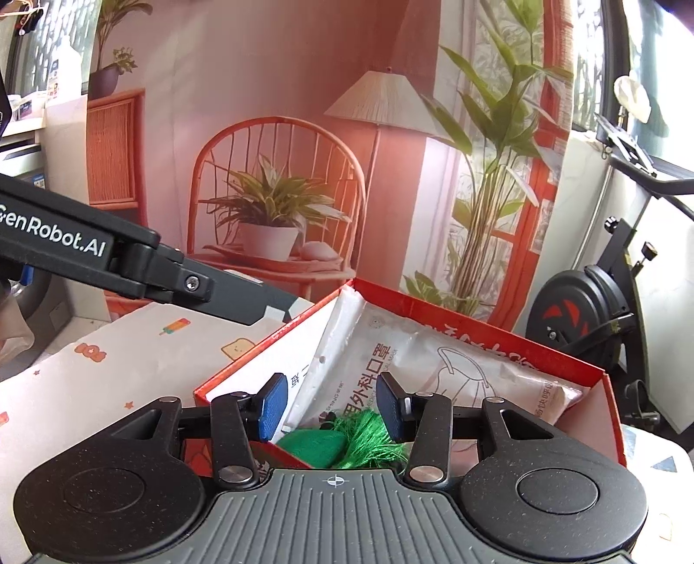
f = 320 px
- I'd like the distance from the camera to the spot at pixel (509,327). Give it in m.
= 0.879
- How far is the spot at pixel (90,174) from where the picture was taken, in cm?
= 64.6
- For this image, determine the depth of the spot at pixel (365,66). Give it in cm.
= 56.4
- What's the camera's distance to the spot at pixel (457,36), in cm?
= 51.0
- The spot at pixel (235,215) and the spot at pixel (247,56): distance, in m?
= 0.387
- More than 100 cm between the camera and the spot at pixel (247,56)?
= no
